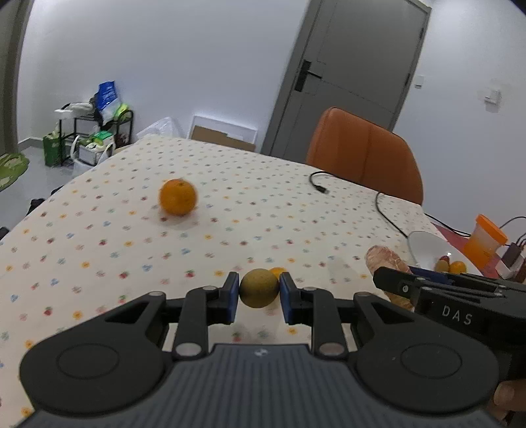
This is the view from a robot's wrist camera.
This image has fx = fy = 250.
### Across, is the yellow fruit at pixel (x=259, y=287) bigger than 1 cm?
Yes.

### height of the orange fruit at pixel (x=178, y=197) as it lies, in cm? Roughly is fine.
Around 3 cm.

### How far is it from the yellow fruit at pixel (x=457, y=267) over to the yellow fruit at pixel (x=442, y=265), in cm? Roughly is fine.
Around 3 cm.

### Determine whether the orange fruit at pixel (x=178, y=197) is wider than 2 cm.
Yes.

